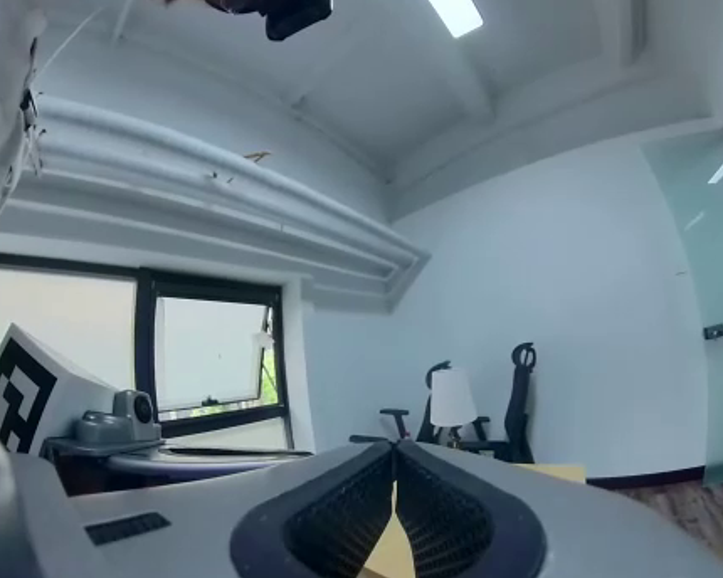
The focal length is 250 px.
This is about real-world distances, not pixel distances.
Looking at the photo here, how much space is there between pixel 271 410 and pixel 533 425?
1825mm

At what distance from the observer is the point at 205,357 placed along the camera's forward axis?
1.59 metres

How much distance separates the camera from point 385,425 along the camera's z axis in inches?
76.15

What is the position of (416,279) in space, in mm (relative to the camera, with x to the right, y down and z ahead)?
(480, -86, 2225)

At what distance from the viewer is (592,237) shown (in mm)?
1285

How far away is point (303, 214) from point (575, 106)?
227.0 centimetres

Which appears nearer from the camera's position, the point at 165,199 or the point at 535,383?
the point at 165,199

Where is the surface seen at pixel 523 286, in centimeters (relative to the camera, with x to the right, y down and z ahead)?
(112.5, -3.8, 157.7)

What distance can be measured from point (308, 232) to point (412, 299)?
3.518 feet

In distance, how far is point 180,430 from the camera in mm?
1236

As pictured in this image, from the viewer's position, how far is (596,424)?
1084 millimetres

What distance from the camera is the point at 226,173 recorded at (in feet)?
3.63

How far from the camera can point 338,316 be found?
1.94 m

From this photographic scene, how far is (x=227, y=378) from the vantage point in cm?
169.7

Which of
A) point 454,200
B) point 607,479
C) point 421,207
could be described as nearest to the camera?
point 607,479

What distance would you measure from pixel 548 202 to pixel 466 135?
3.448 ft

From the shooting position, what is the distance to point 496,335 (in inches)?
65.43

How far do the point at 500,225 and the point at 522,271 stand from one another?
39.7 centimetres

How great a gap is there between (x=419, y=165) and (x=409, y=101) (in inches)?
23.98

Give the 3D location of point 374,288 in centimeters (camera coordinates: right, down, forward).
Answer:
(11.1, -0.9, 229.9)

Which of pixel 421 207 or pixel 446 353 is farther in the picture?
pixel 421 207

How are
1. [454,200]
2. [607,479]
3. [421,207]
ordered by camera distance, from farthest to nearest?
[421,207] > [454,200] > [607,479]

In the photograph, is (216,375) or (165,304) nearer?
(165,304)
